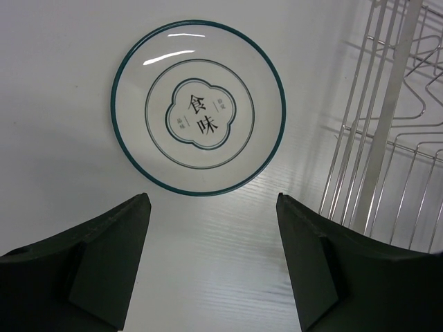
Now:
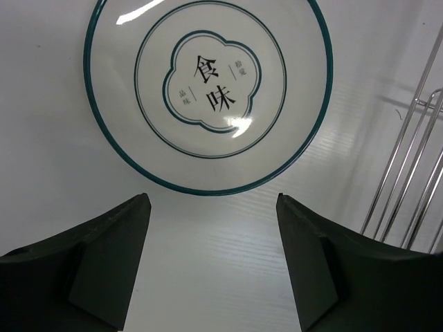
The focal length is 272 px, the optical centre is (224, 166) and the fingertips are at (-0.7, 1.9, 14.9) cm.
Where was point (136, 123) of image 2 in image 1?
[144, 141]
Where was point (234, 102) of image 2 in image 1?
[217, 127]
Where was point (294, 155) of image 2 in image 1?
[261, 166]
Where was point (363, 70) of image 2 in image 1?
[308, 107]
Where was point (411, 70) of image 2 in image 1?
[341, 108]
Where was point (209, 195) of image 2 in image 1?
[198, 196]
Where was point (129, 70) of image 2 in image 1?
[141, 103]
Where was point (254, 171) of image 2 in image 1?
[231, 178]
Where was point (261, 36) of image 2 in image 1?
[236, 83]
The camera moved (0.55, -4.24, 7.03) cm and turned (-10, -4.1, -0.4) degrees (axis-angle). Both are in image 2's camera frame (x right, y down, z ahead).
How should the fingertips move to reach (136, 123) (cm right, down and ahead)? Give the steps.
Match in image 1: (144, 141)
Lens distortion: small
With the camera's turn undone = (144, 141) rotated by (10, 4.1, 0.4) degrees = (163, 92)
Shift in y = 92 − 123 = -31 px
Pixels from centre = 92 − 166 = -74 px
Depth = (focal length × move down − pixels from centre × move ahead) ÷ shift = (272 × (-4.24) − (-74) × 7.03) ÷ (-31) = (-1153.28 − (-520.22)) ÷ (-31) = -633.06 ÷ (-31) = 20.4 cm
Right of the camera = (x − centre x) × depth ÷ focal length = (136 − 224) × 20.4 ÷ 272 = -6.6 cm
Down from the camera = (y − centre y) × depth ÷ focal length = (123 − 166) × 20.4 ÷ 272 = -3.2 cm
Offset = (right, down, depth) − fingertips = (-6.6, -3.2, 20.4) − (-0.7, 1.9, 14.9) = (-5.9, -5.1, 5.5) cm
Between the fingers? no
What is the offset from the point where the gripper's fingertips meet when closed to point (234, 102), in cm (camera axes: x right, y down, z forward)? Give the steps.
Match in image 1: (217, 127)
Lens distortion: small
With the camera's turn undone = (217, 127) rotated by (10, 4.1, 0.4) degrees = (237, 77)
Shift in y = 77 − 102 = -25 px
Pixels from centre = 77 − 166 = -89 px
Depth = (focal length × move down − pixels from centre × move ahead) ÷ shift = (272 × (-4.24) − (-89) × 7.03) ÷ (-25) = (-1153.28 − (-625.67)) ÷ (-25) = -527.61 ÷ (-25) = 21.1 cm
Right of the camera = (x − centre x) × depth ÷ focal length = (234 − 224) × 21.1 ÷ 272 = 0.8 cm
Down from the camera = (y − centre y) × depth ÷ focal length = (102 − 166) × 21.1 ÷ 272 = -5.0 cm
Offset = (right, down, depth) − fingertips = (0.8, -5.0, 21.1) − (-0.7, 1.9, 14.9) = (1.5, -6.9, 6.2) cm
Between the fingers? no
